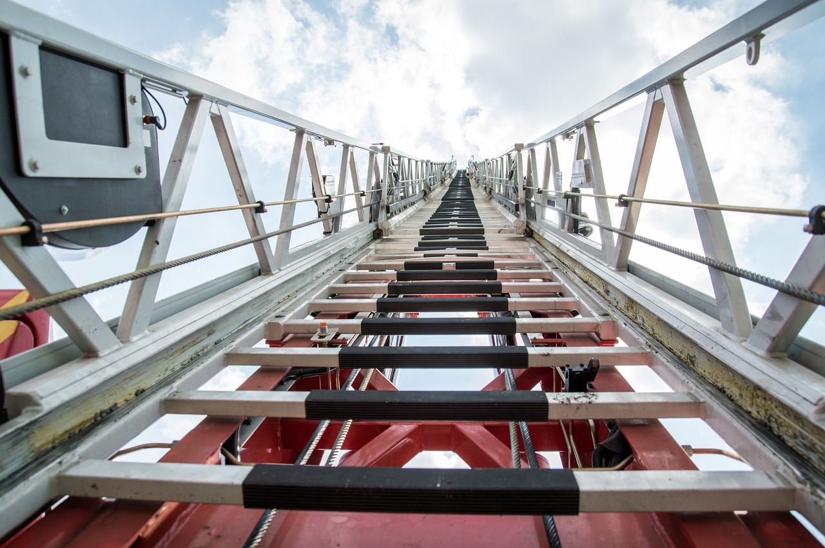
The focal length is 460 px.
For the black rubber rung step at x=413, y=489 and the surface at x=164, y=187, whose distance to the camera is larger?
The surface at x=164, y=187 is the farther one.

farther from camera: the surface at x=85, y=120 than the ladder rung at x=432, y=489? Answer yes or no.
Yes

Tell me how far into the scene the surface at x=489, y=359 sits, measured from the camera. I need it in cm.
It's about 64.5 centimetres away.

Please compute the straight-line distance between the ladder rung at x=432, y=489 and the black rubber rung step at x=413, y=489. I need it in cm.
It comes to 1.8 centimetres.

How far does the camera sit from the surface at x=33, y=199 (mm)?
Looks like 458 millimetres.

